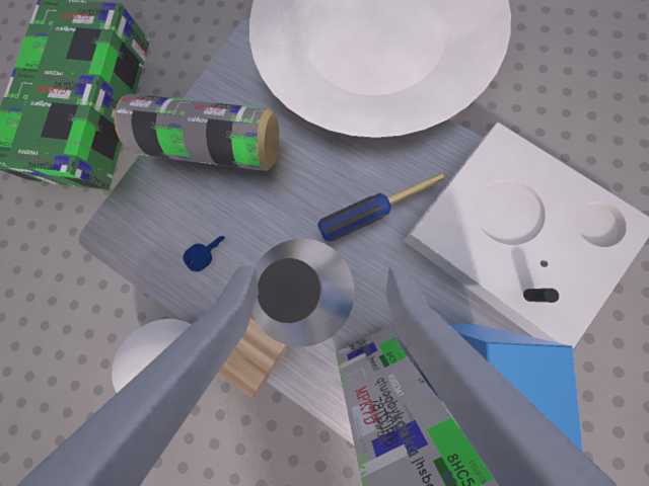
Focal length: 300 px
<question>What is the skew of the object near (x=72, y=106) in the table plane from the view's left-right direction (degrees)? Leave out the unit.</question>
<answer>82</answer>
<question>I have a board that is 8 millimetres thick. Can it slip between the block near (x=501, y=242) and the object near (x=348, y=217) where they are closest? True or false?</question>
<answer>False.</answer>
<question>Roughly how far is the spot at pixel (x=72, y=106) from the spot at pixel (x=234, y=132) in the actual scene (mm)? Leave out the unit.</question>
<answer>158</answer>
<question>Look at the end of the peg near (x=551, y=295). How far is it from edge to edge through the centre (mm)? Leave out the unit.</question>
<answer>10</answer>
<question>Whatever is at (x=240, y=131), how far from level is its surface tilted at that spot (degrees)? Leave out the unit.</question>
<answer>16</answer>
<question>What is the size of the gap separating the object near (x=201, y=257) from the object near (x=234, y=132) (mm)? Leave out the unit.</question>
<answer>65</answer>
